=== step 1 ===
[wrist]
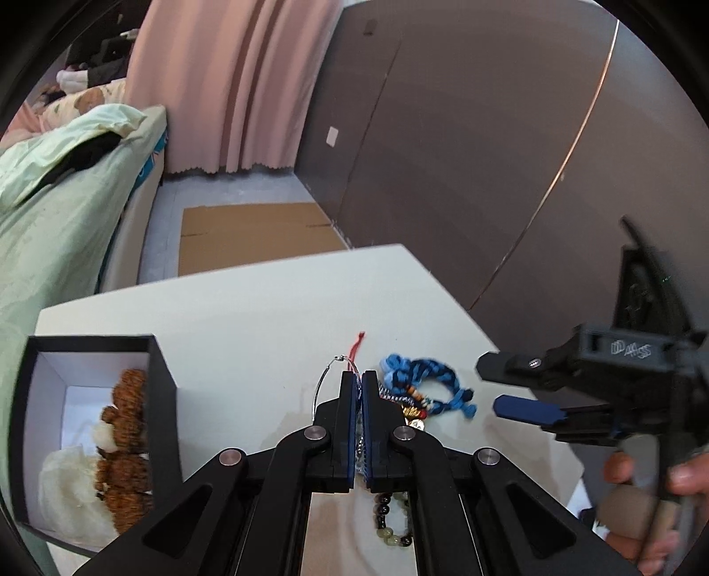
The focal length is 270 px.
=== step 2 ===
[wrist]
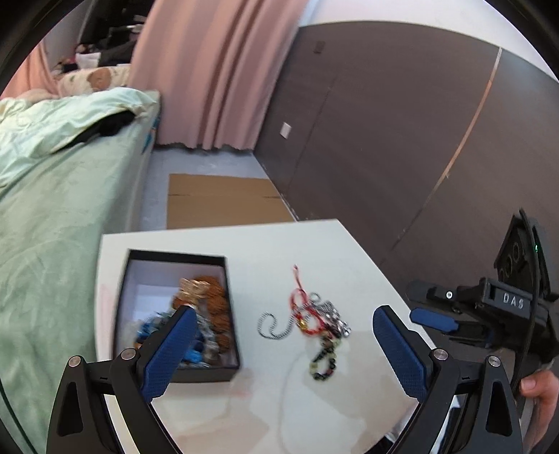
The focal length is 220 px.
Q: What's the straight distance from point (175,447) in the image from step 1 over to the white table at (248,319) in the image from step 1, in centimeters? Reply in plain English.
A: The distance separating point (175,447) in the image from step 1 and the white table at (248,319) in the image from step 1 is roughly 11.3 centimetres.
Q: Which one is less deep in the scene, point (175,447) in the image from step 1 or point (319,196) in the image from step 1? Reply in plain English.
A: Looking at point (175,447) in the image from step 1 and point (319,196) in the image from step 1, what sits nearer the lens is point (175,447) in the image from step 1.
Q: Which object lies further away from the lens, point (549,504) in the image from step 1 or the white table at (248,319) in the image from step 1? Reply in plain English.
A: Comparing point (549,504) in the image from step 1 with the white table at (248,319) in the image from step 1, the object at greater depth is the white table at (248,319) in the image from step 1.
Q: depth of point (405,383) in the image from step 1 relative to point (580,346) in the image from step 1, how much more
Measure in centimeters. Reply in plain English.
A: Depth-wise, point (405,383) in the image from step 1 exceeds point (580,346) in the image from step 1 by 9.6 centimetres.
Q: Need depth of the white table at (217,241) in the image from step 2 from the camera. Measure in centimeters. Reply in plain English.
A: The z-distance from the camera to the white table at (217,241) in the image from step 2 is 30.4 centimetres.
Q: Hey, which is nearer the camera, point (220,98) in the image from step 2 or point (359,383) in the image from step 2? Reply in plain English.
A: Out of point (220,98) in the image from step 2 and point (359,383) in the image from step 2, closest to the camera is point (359,383) in the image from step 2.
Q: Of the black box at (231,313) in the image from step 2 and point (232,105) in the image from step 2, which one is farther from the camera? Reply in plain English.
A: Of point (232,105) in the image from step 2 and the black box at (231,313) in the image from step 2, the one with the larger depth is point (232,105) in the image from step 2.
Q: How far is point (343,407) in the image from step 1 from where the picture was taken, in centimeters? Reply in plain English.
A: Point (343,407) in the image from step 1 appears at a camera distance of 8.9 centimetres.
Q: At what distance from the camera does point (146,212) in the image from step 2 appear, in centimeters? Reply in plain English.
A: The depth of point (146,212) in the image from step 2 is 89.2 centimetres.
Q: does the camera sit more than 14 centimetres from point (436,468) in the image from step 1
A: No.
